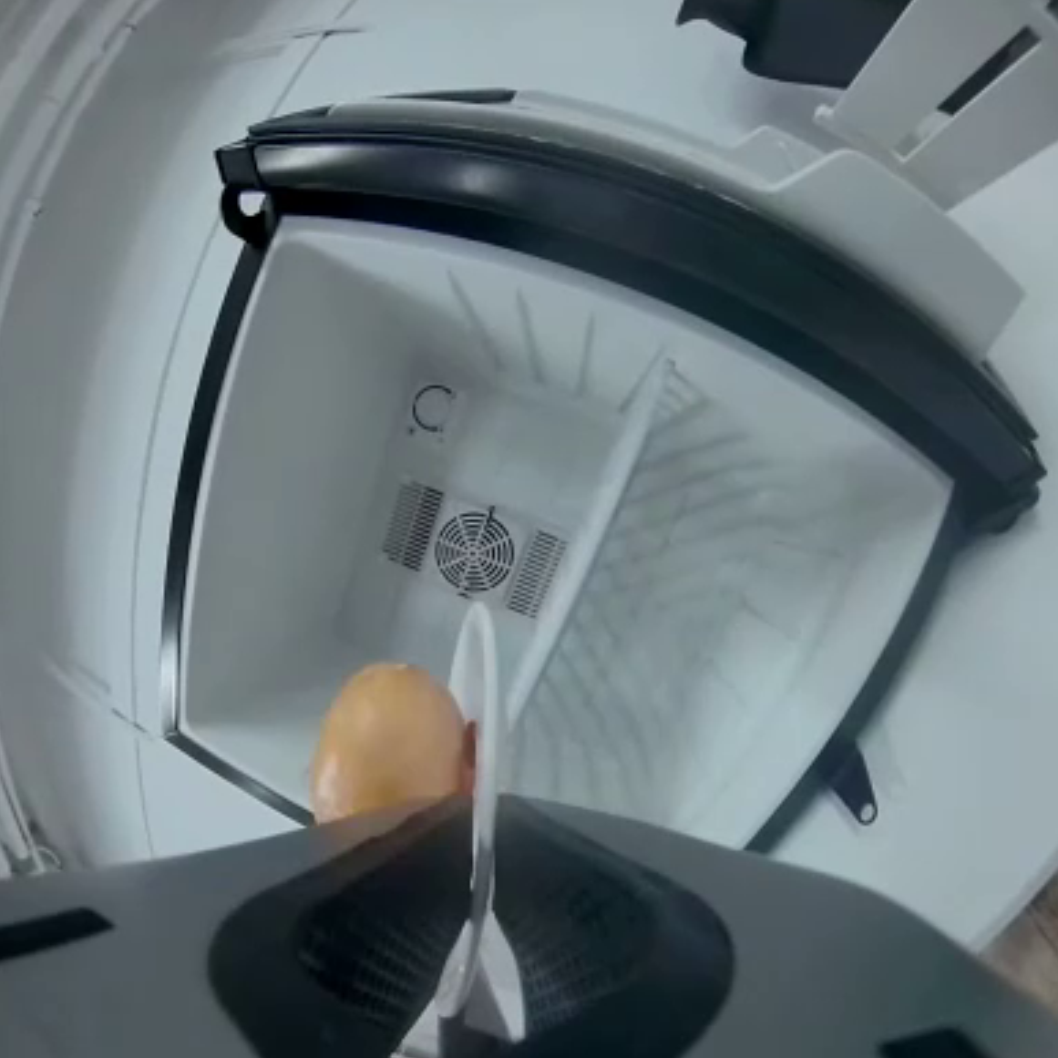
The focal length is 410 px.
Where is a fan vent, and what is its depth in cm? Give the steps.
Location: (474, 550)
Endpoints: (436, 552), (515, 552)
Apparent span = 515 - 436 = 79 px
Actual span ~ 8.2 cm
Depth = focal length * actual span / apparent span = 410 * 8.2 / 79 = 42.6 cm
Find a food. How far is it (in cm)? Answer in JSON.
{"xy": [395, 742], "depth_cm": 13.7}
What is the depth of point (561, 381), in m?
0.320
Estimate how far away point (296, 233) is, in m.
0.184
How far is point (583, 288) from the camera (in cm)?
16.8
